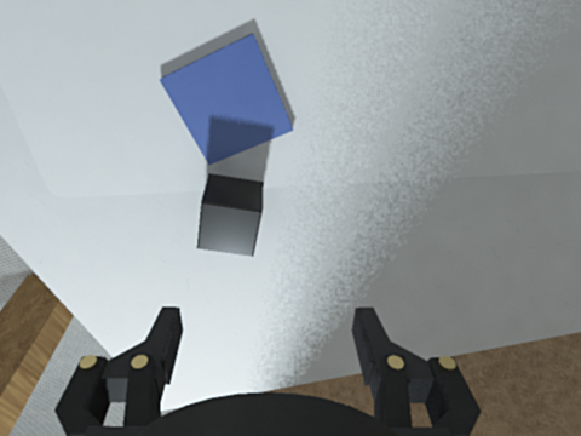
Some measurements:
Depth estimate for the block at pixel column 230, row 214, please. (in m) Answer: The depth is 0.23 m.
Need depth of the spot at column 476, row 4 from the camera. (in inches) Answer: Depth: 8 in.
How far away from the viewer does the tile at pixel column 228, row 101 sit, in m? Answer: 0.23 m.
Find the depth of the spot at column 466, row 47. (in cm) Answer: Close to 22 cm.
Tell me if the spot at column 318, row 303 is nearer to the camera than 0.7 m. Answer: Yes
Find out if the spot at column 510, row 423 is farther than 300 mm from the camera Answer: Yes
